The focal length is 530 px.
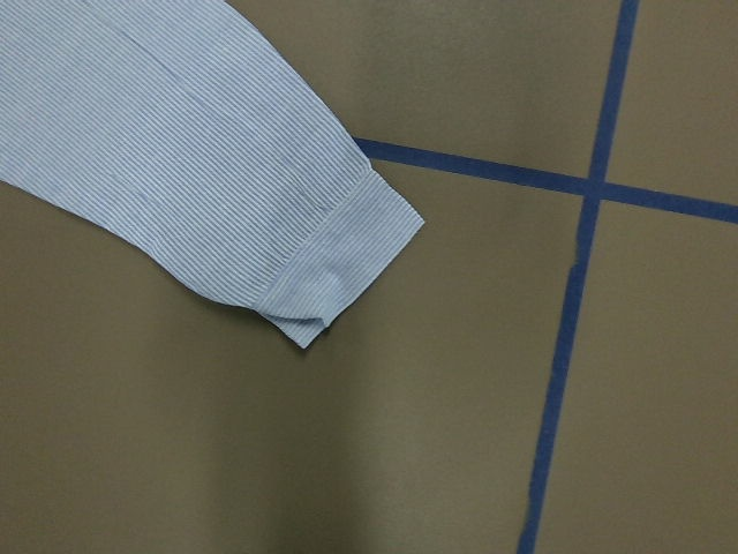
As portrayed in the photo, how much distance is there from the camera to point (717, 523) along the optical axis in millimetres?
305

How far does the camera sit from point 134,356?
316 millimetres

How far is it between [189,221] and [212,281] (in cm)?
3.7

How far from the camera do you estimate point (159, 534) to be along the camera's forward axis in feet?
1.040

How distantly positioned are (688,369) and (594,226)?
0.099m

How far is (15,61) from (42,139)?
49 mm

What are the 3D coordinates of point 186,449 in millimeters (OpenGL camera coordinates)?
(-109, -103, -316)

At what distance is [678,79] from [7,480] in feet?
1.507

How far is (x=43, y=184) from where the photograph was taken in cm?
31.4

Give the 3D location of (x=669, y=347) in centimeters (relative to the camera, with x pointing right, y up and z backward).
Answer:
(17.2, -4.2, -30.6)

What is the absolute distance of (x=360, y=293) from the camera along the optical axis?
307 mm

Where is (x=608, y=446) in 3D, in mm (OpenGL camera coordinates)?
(137, -98, -307)

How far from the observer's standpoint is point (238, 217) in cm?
30.6

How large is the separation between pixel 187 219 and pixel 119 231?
4.1cm

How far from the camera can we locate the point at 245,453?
31.5 cm

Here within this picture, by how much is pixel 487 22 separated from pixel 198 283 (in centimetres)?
22.3

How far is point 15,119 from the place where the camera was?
0.315 m

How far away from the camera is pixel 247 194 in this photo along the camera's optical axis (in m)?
0.304
